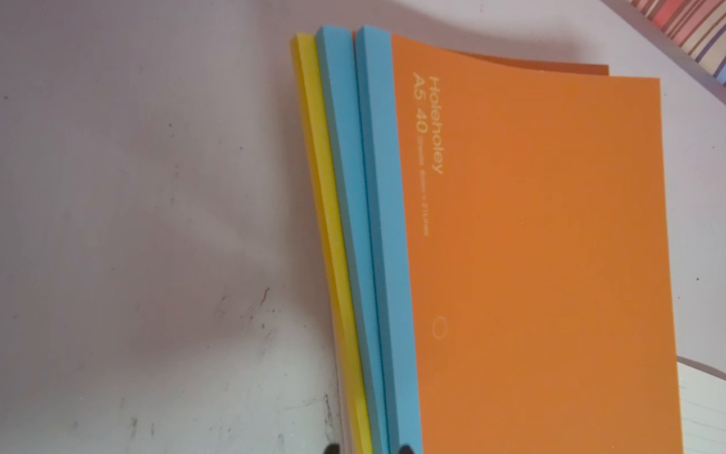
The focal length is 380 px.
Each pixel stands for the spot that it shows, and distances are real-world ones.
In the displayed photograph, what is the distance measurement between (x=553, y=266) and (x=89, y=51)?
16.4 centimetres

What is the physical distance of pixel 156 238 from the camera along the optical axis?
110mm

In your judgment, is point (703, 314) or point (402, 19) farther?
point (703, 314)

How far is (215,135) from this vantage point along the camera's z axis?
0.119 metres

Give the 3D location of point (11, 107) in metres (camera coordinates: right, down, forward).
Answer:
(-0.089, -0.028, 0.098)

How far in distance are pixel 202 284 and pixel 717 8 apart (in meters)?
0.347

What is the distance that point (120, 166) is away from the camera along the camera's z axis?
10.8cm

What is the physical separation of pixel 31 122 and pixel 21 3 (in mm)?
28

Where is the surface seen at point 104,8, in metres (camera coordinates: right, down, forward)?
(-0.071, -0.056, 0.109)

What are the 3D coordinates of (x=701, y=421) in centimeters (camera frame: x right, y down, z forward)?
(22.3, 12.0, 23.9)

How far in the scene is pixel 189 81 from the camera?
0.384ft

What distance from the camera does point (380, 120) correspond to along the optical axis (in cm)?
10.9

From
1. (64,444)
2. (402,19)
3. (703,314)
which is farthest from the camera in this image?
(703,314)

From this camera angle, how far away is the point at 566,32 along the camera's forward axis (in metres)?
0.198

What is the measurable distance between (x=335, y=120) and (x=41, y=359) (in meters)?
0.097

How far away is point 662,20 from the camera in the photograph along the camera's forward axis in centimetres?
26.8

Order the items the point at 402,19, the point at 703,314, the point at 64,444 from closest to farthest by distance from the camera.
the point at 64,444 < the point at 402,19 < the point at 703,314

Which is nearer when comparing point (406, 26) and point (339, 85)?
point (339, 85)

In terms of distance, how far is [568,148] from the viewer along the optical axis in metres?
0.152

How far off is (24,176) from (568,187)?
0.576ft

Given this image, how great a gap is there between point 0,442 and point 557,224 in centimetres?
18.2

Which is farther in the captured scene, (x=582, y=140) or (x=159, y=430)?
(x=582, y=140)

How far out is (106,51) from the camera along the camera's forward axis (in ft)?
0.355
